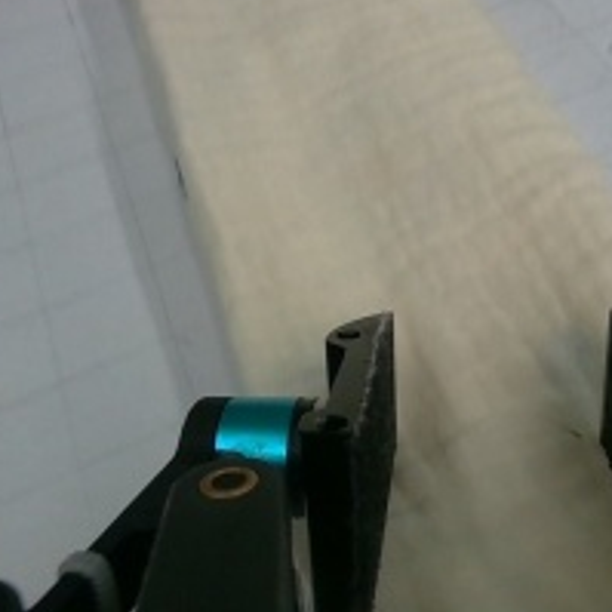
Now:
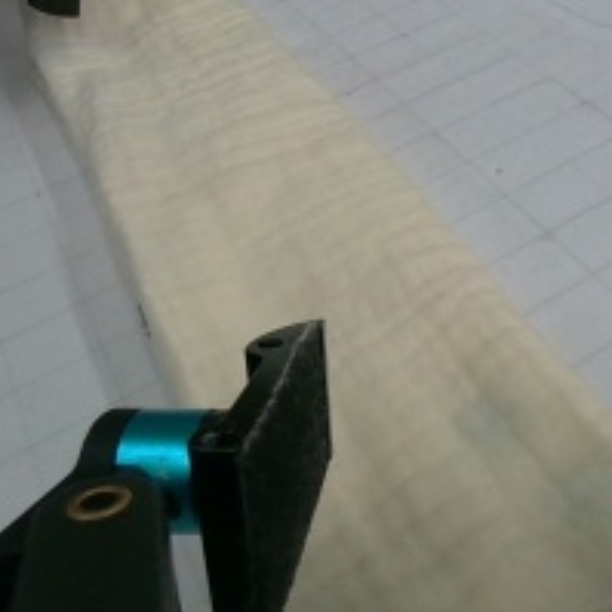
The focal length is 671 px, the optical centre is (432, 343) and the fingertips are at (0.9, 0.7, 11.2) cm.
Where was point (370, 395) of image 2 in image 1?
[443, 308]
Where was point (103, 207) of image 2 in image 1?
[142, 39]
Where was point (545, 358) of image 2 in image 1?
out of view
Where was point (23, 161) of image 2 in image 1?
out of view
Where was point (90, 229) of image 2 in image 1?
[126, 64]
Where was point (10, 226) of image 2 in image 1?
[37, 53]
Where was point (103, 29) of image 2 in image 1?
out of view
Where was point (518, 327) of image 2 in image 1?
out of view
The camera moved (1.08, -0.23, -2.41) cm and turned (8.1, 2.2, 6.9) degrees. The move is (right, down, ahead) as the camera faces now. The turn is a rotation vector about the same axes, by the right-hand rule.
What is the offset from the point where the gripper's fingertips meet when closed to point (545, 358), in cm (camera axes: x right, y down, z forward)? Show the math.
Same point in image 1: out of view, so can't triangulate
Depth by eye ≈ 15.6 cm
Right of the camera = (x − centre x) × depth / focal length = (545 − 432) × 15.6 / 671 = 2.6 cm
Down from the camera = (y − centre y) × depth / focal length = (358 − 343) × 15.6 / 671 = 0.3 cm
Offset = (right, down, depth) − fingertips = (2.6, 0.3, 15.6) − (0.9, 0.7, 11.2) = (1.7, -0.4, 4.4) cm
Would closing now pinch that exact spot? no
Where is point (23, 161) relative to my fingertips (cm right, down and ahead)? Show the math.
Same point in image 1: out of view, so can't triangulate
Depth by eye ≈ 23.1 cm
Right of the camera ≈ -14.3 cm
Down from the camera ≈ -6.3 cm
Offset = (right, down, depth) − fingertips = (-14.3, -6.3, 23.1) − (0.9, 0.7, 11.2) = (-15.2, -7.0, 11.9) cm
Would closing now pinch that exact spot? no
